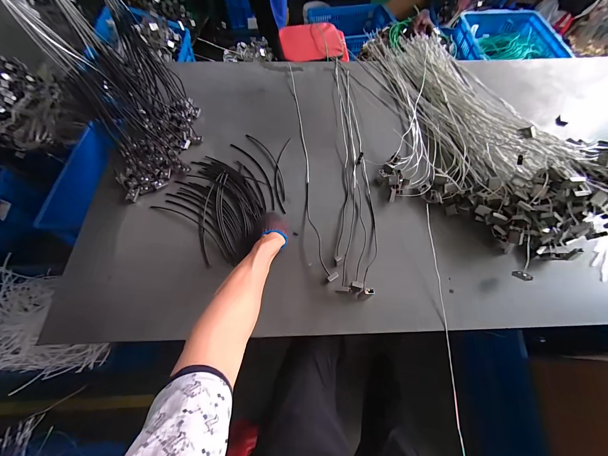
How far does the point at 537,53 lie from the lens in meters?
1.380

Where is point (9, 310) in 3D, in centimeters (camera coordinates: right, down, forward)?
(-115.5, 32.2, 104.5)

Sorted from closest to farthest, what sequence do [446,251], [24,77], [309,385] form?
1. [309,385]
2. [446,251]
3. [24,77]

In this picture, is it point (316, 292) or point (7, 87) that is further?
point (7, 87)

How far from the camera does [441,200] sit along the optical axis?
0.721 metres

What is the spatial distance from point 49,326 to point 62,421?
0.564 meters

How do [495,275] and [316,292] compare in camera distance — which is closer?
[316,292]

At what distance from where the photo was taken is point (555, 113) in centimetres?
95.1

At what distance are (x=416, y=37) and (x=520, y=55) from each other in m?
0.659

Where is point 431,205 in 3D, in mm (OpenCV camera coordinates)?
(356, -62, 746)

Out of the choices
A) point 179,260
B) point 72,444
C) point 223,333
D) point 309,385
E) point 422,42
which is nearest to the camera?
point 223,333

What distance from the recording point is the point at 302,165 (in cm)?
79.8

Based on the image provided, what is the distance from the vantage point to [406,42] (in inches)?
45.78

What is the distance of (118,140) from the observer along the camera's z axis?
0.755 meters

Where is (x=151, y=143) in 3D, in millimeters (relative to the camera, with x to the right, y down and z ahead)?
(-440, -243, 769)

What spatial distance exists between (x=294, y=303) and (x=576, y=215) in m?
0.678

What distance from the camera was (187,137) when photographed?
82.0cm

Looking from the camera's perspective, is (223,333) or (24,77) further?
(24,77)

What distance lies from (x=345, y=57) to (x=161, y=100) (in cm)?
86.9

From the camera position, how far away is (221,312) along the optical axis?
380 millimetres

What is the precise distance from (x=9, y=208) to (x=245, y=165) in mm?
1395

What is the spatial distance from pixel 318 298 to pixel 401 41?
3.939 feet

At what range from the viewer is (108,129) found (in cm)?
74.1
